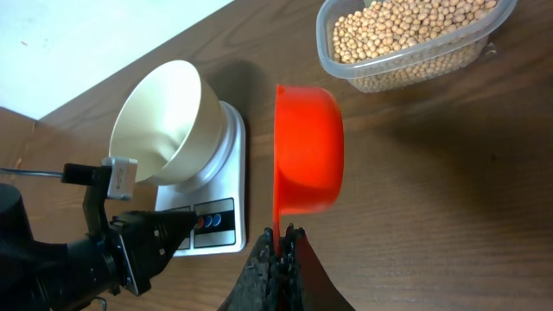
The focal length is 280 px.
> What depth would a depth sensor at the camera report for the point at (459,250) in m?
0.224
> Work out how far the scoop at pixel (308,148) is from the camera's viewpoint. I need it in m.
0.095
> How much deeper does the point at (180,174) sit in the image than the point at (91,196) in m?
0.065
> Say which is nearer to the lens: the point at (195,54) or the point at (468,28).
point at (468,28)
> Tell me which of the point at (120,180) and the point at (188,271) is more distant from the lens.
point at (188,271)
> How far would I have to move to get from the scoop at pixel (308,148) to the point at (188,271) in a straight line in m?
0.328
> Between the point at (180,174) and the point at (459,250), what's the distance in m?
0.282
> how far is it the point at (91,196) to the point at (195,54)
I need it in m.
0.361
